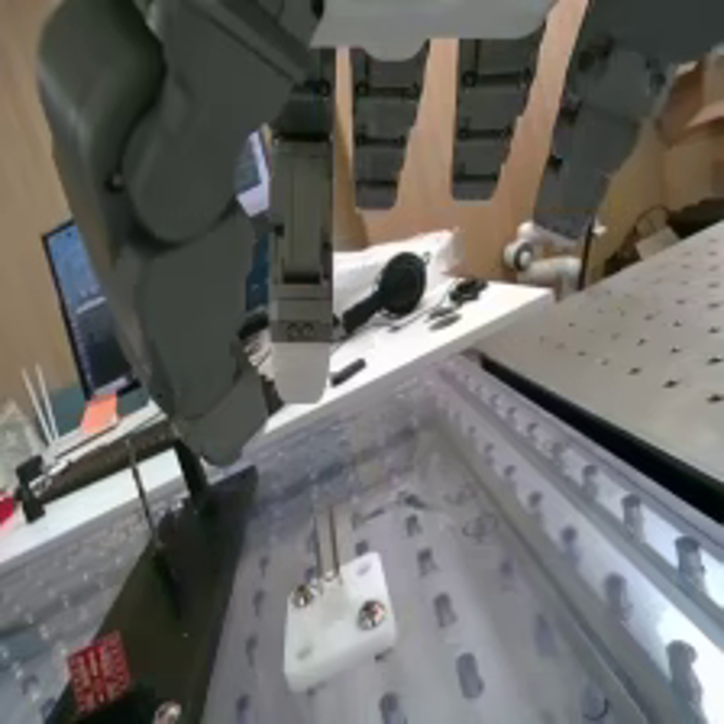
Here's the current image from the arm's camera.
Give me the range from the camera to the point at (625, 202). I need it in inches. 114.2 in
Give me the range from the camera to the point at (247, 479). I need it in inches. 12.1 in
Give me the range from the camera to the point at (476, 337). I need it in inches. 27.1 in
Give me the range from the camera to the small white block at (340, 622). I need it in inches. 6.2 in
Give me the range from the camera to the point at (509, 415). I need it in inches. 10.0 in
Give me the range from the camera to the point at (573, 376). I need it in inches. 10.5 in
